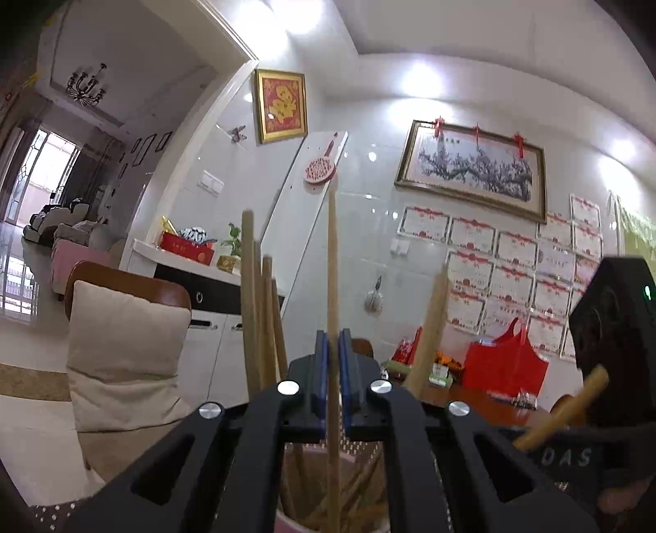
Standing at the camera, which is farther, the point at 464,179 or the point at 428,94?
the point at 428,94

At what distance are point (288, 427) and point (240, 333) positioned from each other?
1271mm

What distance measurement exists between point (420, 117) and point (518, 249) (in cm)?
114.4

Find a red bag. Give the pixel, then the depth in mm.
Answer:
[504,369], 869 mm

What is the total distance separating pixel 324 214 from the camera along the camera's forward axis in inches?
62.76

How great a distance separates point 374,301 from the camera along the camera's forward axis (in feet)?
4.431

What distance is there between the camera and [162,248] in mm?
906

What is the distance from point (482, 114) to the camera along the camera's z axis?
1343 millimetres

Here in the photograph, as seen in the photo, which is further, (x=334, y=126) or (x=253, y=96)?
(x=334, y=126)

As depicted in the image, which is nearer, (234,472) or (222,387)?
(234,472)

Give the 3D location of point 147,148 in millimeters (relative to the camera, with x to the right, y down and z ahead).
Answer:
(-2697, -1867, 2661)

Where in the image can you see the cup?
(284, 522)

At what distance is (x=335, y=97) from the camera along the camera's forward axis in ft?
6.003

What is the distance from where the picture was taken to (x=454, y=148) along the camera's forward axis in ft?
4.428

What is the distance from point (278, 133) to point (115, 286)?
1.428m

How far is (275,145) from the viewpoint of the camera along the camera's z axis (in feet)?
5.030

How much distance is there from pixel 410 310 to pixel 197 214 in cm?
122.9

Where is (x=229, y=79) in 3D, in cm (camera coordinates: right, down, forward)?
(-56.8, -110.2, 103.0)

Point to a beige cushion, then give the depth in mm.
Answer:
[123,349], 477 mm

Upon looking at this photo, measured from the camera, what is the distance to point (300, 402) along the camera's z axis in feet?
0.256
